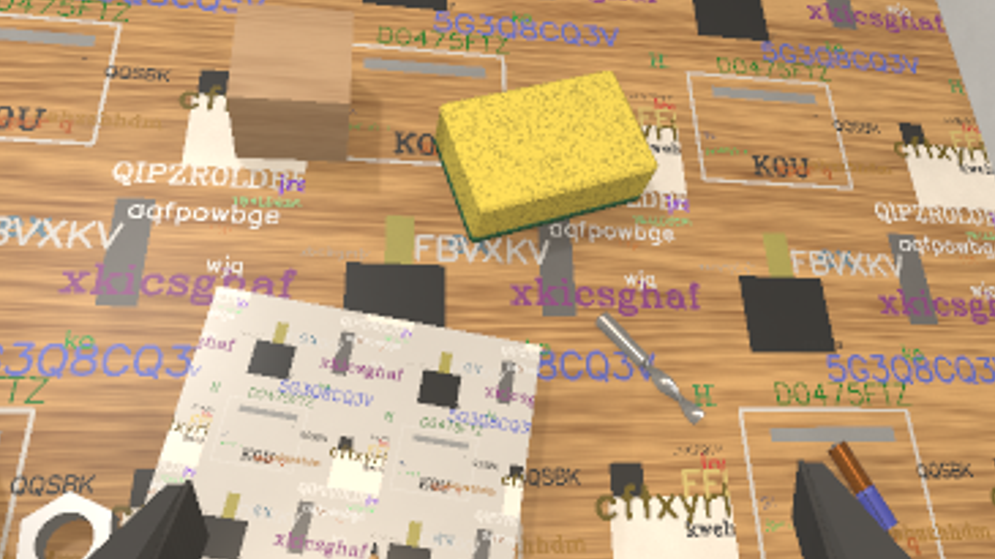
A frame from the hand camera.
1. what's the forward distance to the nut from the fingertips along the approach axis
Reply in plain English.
Looks like 0.177 metres.
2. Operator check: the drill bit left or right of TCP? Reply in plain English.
Right, judging by the image.
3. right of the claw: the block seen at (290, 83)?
No
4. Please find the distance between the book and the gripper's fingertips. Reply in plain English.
The book is 0.300 metres away.
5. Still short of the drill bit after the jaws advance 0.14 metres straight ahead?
Yes
